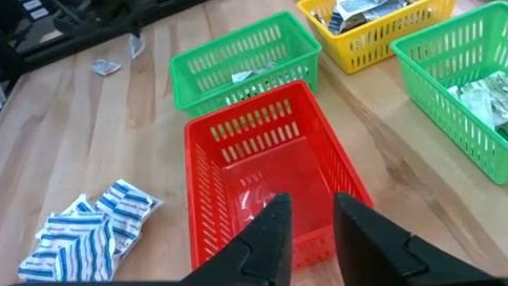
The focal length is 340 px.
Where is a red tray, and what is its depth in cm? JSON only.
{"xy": [263, 148], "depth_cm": 32.9}
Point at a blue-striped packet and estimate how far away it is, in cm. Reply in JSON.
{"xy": [84, 260], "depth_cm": 27.3}
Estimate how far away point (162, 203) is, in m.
0.303
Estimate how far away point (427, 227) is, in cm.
24.2
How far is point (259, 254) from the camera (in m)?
0.068
